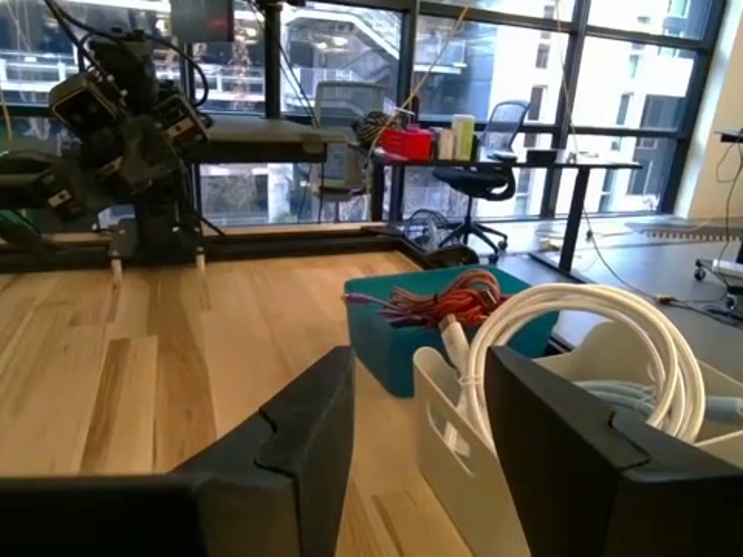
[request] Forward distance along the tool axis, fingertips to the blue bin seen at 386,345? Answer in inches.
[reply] 10.9 inches.
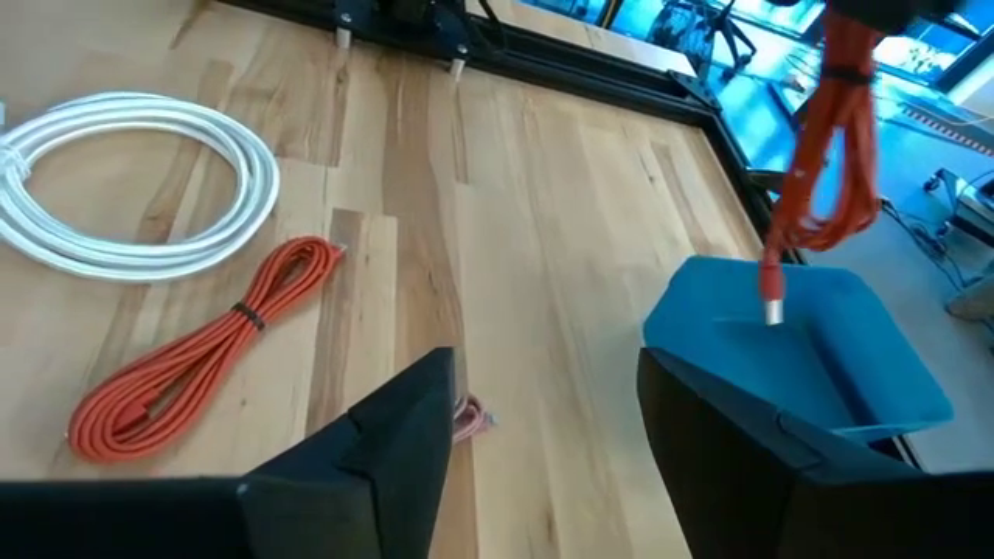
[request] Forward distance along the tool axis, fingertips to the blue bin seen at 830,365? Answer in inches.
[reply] 10.5 inches.
